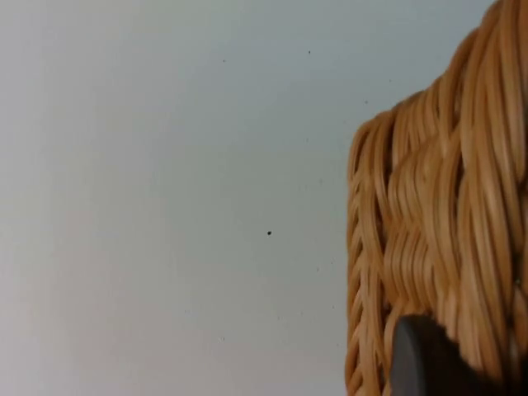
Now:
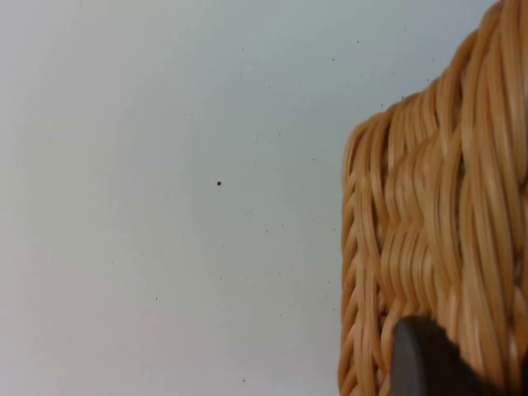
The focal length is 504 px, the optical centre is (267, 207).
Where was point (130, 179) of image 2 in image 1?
[197, 232]
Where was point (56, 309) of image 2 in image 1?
[148, 349]
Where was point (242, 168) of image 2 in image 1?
[294, 209]
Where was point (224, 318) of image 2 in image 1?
[291, 346]
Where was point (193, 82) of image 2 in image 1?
[242, 138]
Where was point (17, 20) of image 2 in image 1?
[92, 113]
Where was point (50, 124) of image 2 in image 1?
[128, 196]
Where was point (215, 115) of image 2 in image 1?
[265, 164]
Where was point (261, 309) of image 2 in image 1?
[324, 336]
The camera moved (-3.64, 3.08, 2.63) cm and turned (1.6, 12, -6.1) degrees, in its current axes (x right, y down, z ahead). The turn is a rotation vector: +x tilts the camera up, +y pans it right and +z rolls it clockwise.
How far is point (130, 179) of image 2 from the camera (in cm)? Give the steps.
Match in image 1: (197, 232)
Lens distortion: small
Corrected for the turn = (197, 232) rotated by (-1.6, -12, 6.1) degrees = (81, 234)
Disparity in y = 234 - 179 = 55 px
Pixels from centre = 234 - 207 = 27 px
Depth = (focal length * move down - pixels from centre * move ahead) / disparity = (504 * 3.08 - 27 * 2.63) / 55 = (1552.32 - 71.01) / 55 = 1481.31 / 55 = 26.9 cm
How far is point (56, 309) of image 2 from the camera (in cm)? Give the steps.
Match in image 1: (148, 349)
Lens distortion: small
Corrected for the turn = (148, 349) rotated by (-1.6, -12, 6.1) degrees = (10, 356)
Disparity in y = 356 - 309 = 47 px
Pixels from centre = 356 - 207 = 149 px
Depth = (focal length * move down - pixels from centre * move ahead) / disparity = (504 * 3.08 - 149 * 2.63) / 47 = (1552.32 - 391.87) / 47 = 1160.45 / 47 = 24.7 cm
